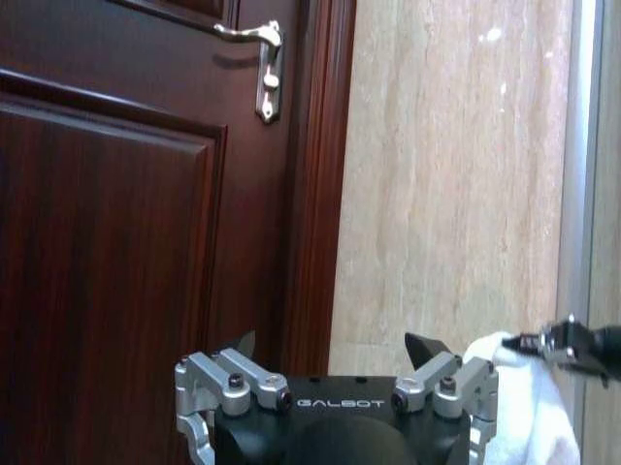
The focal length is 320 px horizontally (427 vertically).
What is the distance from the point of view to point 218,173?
0.559 meters

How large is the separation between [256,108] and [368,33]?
0.221m

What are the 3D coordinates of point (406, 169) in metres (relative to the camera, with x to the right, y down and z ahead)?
(0.156, -0.094, 0.553)

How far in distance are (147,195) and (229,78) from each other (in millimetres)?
213

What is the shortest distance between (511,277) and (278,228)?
462mm

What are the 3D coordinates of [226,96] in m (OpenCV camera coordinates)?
(-0.167, -0.196, 0.564)

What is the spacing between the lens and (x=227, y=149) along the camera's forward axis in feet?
1.848

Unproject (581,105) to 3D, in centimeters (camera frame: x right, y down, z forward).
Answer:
(54.9, -21.2, 64.8)

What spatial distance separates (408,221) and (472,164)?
164 millimetres

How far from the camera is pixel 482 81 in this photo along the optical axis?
1.986ft

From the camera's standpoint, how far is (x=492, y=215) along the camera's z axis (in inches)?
23.78

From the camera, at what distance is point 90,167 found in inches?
19.75

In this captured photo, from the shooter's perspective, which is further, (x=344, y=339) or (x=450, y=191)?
(x=450, y=191)

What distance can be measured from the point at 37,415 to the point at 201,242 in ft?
1.031

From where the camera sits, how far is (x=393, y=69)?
0.550 m

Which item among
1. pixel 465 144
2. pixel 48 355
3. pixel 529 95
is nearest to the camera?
pixel 48 355

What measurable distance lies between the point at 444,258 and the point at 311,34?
1.241 feet

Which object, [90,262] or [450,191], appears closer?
[90,262]

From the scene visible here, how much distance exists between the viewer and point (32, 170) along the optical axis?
0.478 meters

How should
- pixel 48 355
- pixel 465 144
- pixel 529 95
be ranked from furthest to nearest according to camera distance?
pixel 529 95 > pixel 465 144 > pixel 48 355

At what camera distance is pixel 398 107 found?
55.1 centimetres

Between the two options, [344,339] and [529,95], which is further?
[529,95]

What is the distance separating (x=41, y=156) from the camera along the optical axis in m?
0.482
